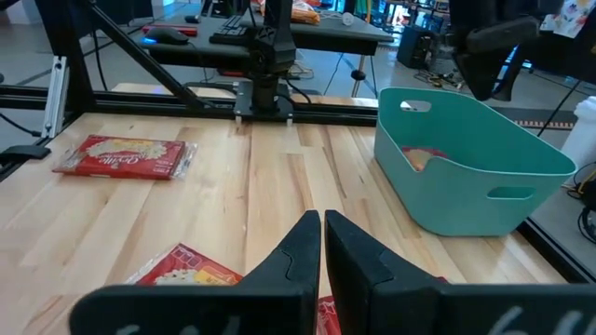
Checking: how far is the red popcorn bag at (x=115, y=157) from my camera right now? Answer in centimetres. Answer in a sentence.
The distance between the lens and the red popcorn bag at (x=115, y=157) is 45.5cm.

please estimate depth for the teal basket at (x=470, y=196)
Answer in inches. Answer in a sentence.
The camera is separated from the teal basket at (x=470, y=196) by 14.0in.

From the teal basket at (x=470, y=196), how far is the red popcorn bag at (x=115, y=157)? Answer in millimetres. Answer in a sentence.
The actual distance between the teal basket at (x=470, y=196) and the red popcorn bag at (x=115, y=157) is close to 495mm.

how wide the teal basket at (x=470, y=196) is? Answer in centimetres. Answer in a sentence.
For the teal basket at (x=470, y=196), the width is 28.0cm.

